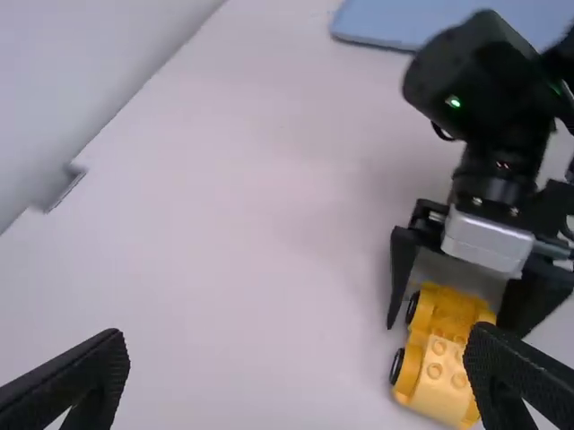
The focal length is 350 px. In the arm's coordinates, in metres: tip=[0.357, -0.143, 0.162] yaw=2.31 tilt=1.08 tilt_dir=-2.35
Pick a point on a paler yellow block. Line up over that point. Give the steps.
Paler yellow block: at (429, 381)
Spot straight below the gripper: (324, 419)
Offset right in the image ≈ 0.071 m
Offset up in the image ≈ 0.017 m
Image right, in the arm's axes = (cos(yaw), sin(yaw)) = (cos(2.31), sin(2.31)) = (-0.674, 0.739)
Image up, in the arm's axes = (-sin(yaw), cos(yaw)) = (-0.739, -0.674)
Move = offset right · image right + offset up · image up = 0.071 · (-0.674, 0.739) + 0.017 · (-0.739, -0.674) = (-0.060, 0.041) m
Target = tip + move = (0.357, -0.143) + (-0.060, 0.041) = (0.297, -0.102) m
Distance to move = √((-0.060)² + 0.041²) = 0.073 m
Lined up already (within 0.02 m)? 0.073 ≥ 0.02, so no
